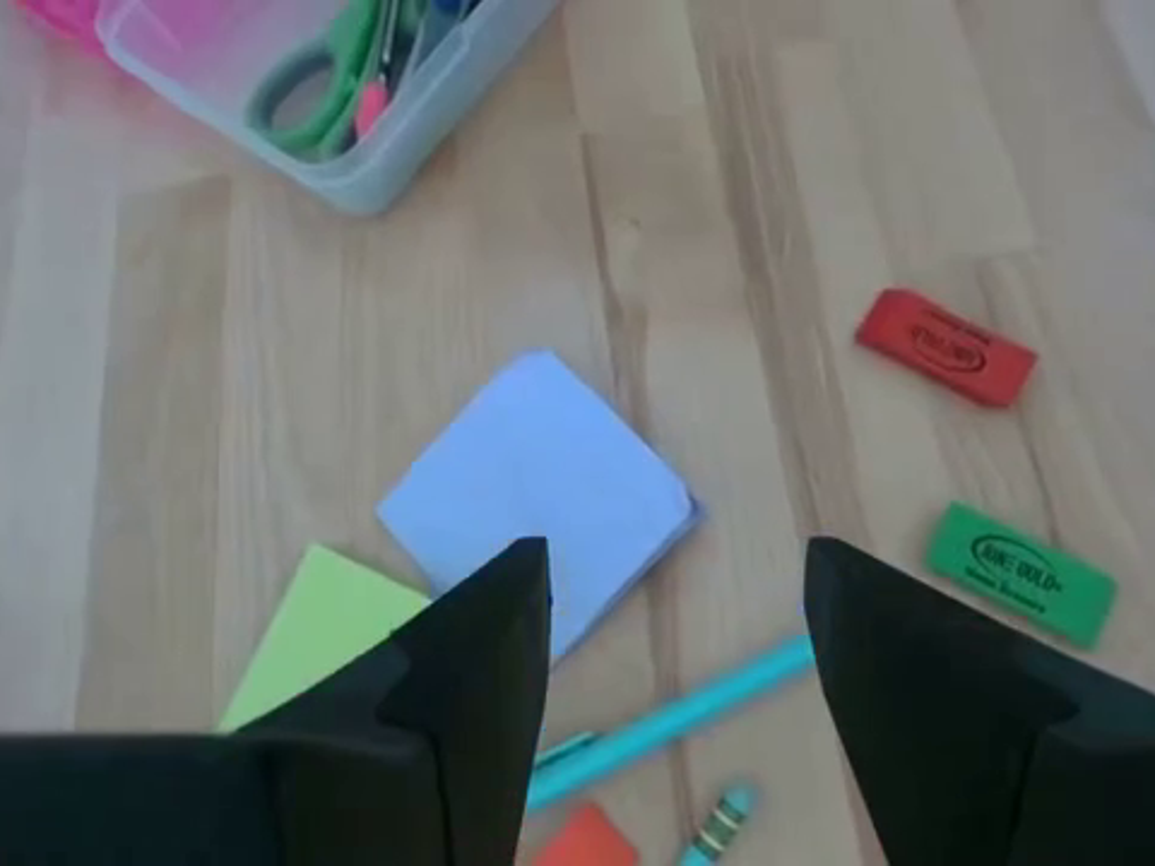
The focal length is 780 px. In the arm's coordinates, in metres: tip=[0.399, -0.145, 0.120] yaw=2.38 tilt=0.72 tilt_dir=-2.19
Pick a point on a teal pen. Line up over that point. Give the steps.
Teal pen: pixel (677, 710)
Going straight down, the gripper lands at: (700, 656)
Error right in the image ≈ -0.007 m
Error up in the image ≈ -0.015 m
Image right, in the arm's axes = (cos(yaw), sin(yaw)) = (cos(2.38), sin(2.38)) = (-0.724, 0.690)
Image up, in the arm's axes = (-sin(yaw), cos(yaw)) = (-0.690, -0.724)
Move = error right × image right + error up × image up = -0.007 × (-0.724, 0.690) + (-0.015) × (-0.690, -0.724) = (0.015, 0.006) m
Target = tip + move = (0.399, -0.145) + (0.015, 0.006) = (0.414, -0.139) m
Length of the move = √(0.015² + 0.006²) = 0.016 m
Lined up before the move (within 0.02 m)? 0.016 < 0.02, so yes
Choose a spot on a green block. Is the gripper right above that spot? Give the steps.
Green block: pixel (1019, 571)
Going straight down, the gripper lands at: (700, 656)
Error right in the image ≈ 0.087 m
Error up in the image ≈ 0.021 m
Image right, in the arm's axes = (cos(yaw), sin(yaw)) = (cos(2.38), sin(2.38)) = (-0.724, 0.690)
Image up, in the arm's axes = (-sin(yaw), cos(yaw)) = (-0.690, -0.724)
Move = error right × image right + error up × image up = 0.087 × (-0.724, 0.690) + 0.021 × (-0.690, -0.724) = (-0.077, 0.045) m
Target = tip + move = (0.399, -0.145) + (-0.077, 0.045) = (0.322, -0.100) m
Length of the move = √((-0.077)² + 0.045²) = 0.089 m
Lined up (within 0.02 m)? 0.089 ≥ 0.02, so no
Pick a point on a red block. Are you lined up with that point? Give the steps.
Red block: pixel (944, 345)
Going straight down, the gripper lands at: (700, 656)
Error right in the image ≈ 0.076 m
Error up in the image ≈ 0.089 m
Image right, in the arm's axes = (cos(yaw), sin(yaw)) = (cos(2.38), sin(2.38)) = (-0.724, 0.690)
Image up, in the arm's axes = (-sin(yaw), cos(yaw)) = (-0.690, -0.724)
Move = error right × image right + error up × image up = 0.076 × (-0.724, 0.690) + 0.089 × (-0.690, -0.724) = (-0.116, -0.012) m
Target = tip + move = (0.399, -0.145) + (-0.116, -0.012) = (0.283, -0.157) m
Length of the move = √((-0.116)² + (-0.012)²) = 0.117 m
Lined up (within 0.02 m)? 0.117 ≥ 0.02, so no
